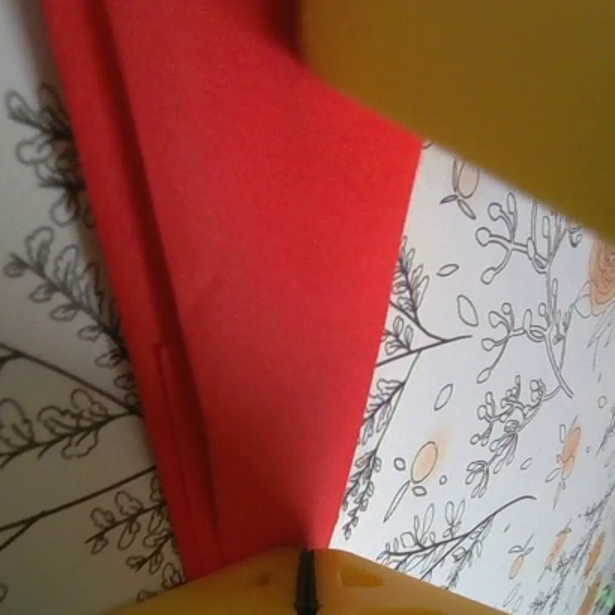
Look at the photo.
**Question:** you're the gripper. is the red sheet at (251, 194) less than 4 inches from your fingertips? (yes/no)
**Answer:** yes

